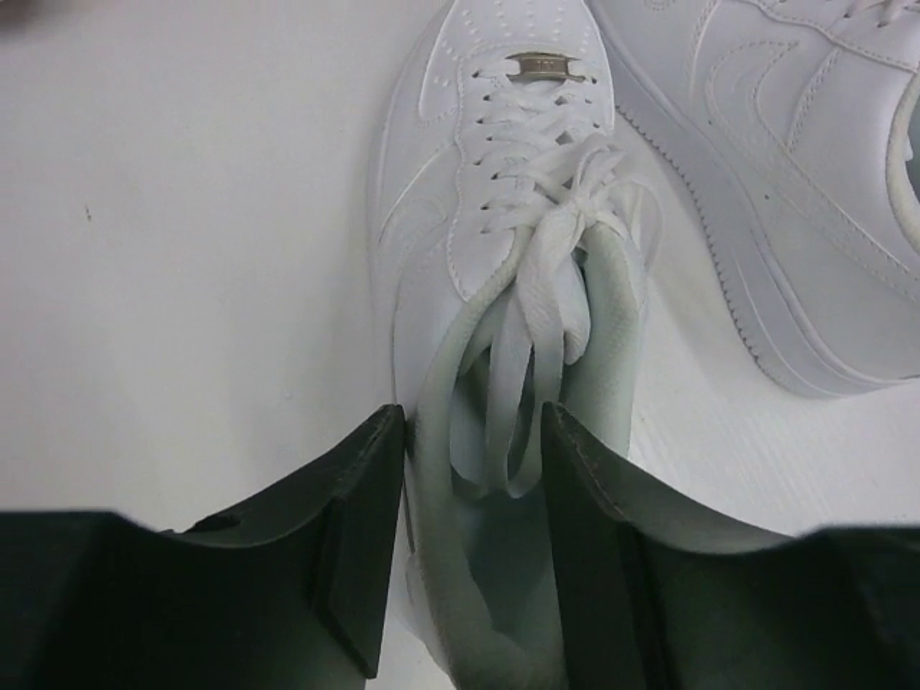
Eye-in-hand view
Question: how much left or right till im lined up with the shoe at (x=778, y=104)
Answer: Right: 112 mm

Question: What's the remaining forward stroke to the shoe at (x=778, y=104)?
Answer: 119 mm

